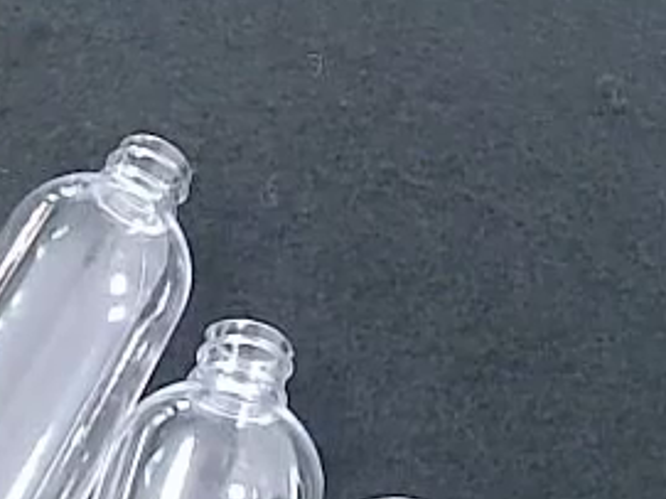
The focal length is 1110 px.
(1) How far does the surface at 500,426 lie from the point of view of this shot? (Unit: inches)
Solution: It's 8.9 inches away.
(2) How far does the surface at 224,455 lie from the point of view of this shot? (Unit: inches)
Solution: It's 7.4 inches away.
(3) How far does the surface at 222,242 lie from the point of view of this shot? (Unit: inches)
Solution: It's 9.5 inches away.
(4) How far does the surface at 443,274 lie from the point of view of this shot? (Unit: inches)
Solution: It's 9.6 inches away.
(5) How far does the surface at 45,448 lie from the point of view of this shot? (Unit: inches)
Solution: It's 7.4 inches away.
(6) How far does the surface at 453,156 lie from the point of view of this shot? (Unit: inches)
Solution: It's 10.2 inches away.
